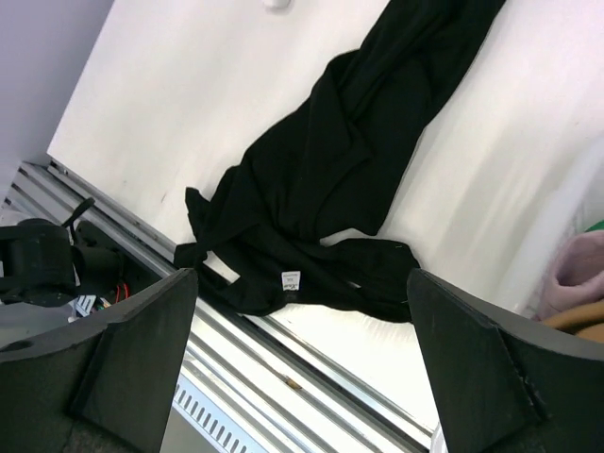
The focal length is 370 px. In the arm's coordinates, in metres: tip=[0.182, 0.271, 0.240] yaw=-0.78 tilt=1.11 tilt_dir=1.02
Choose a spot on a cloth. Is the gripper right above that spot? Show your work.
Cloth: pixel (576, 276)
Spot straight below the gripper: (405, 292)
Offset right in the image ≈ 0.122 m
Offset up in the image ≈ 0.005 m
Image right, in the arm's axes = (cos(yaw), sin(yaw)) = (cos(-0.78), sin(-0.78)) = (0.711, -0.703)
Image up, in the arm's axes = (-sin(yaw), cos(yaw)) = (0.703, 0.711)
Move = offset right × image right + offset up × image up = 0.122 × (0.711, -0.703) + 0.005 × (0.703, 0.711) = (0.090, -0.082) m
Goal = tip + move = (0.182, 0.271) + (0.090, -0.082) = (0.272, 0.189) m
Length of the move = √(0.090² + (-0.082)²) = 0.122 m
Lined up (within 0.02 m)? 0.122 ≥ 0.02, so no
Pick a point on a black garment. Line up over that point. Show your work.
Black garment: pixel (322, 175)
Spot straight below the gripper: (405, 292)
Offset right in the image ≈ -0.064 m
Offset up in the image ≈ 0.113 m
Image right, in the arm's axes = (cos(yaw), sin(yaw)) = (cos(-0.78), sin(-0.78)) = (0.711, -0.703)
Image up, in the arm's axes = (-sin(yaw), cos(yaw)) = (0.703, 0.711)
Move = offset right × image right + offset up × image up = -0.064 × (0.711, -0.703) + 0.113 × (0.703, 0.711) = (0.034, 0.125) m
Goal = tip + move = (0.182, 0.271) + (0.034, 0.125) = (0.216, 0.396) m
Length of the move = √(0.034² + 0.125²) = 0.130 m
Lined up already (within 0.02 m)? 0.130 ≥ 0.02, so no
